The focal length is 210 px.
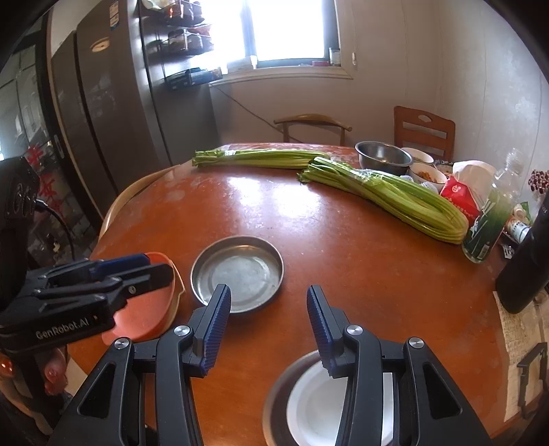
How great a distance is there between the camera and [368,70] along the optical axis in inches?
34.69

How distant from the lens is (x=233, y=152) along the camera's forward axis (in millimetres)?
585

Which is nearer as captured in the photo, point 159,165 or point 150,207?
point 150,207

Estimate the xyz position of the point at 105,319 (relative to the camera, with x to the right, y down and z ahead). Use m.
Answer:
(-0.085, 0.043, 0.078)

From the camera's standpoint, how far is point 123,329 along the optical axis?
22.6 centimetres

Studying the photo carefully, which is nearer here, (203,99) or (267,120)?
(203,99)

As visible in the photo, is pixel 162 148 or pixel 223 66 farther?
pixel 223 66

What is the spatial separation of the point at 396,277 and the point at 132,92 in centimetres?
109.5

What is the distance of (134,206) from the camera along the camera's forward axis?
19.87 inches

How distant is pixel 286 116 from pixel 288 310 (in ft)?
4.21

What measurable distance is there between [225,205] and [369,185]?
30.7 centimetres

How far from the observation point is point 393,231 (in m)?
0.35

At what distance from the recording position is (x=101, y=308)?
0.07 metres

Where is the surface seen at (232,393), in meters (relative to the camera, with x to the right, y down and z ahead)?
(-0.044, 0.181, 0.190)

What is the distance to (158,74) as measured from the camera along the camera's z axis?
66.7 centimetres

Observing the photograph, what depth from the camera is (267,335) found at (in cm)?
24.4

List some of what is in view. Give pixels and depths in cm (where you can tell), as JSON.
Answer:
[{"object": "steel mixing bowl", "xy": [382, 155], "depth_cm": 50.9}, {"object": "green bottle", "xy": [487, 223]}, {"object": "grey metal dish", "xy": [278, 394], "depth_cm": 15.7}, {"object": "white bowl", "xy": [308, 408]}]

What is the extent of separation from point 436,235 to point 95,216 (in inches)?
82.19
